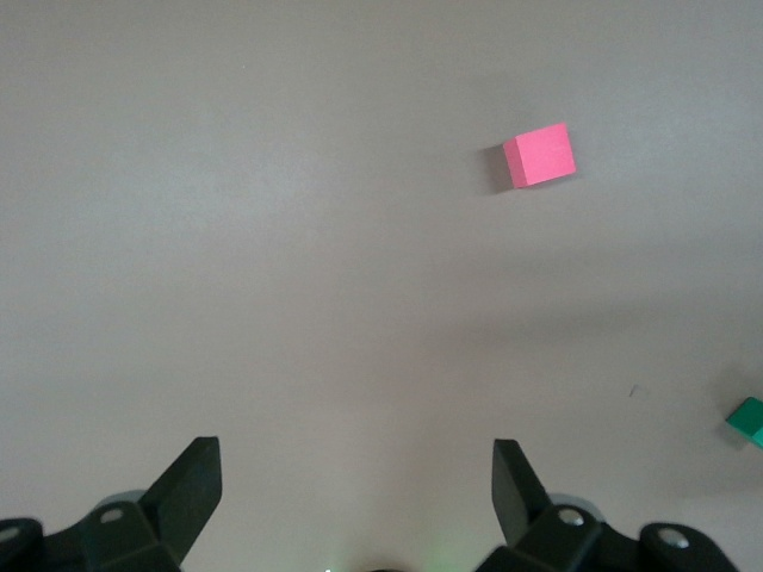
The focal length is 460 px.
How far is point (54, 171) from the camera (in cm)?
59.8
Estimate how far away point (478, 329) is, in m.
0.63
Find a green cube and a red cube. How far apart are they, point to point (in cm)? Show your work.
Green cube: pixel (745, 420), depth ≈ 62.6 cm
Red cube: pixel (539, 155), depth ≈ 53.3 cm
Offset across the image ≈ 45.8 cm
Depth offset = 62.6 - 53.3 = 9.3 cm
Total distance = √(offset across the image² + depth offset²) = √(45.8² + 9.3²) = 46.7 cm
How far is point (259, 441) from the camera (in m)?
0.66
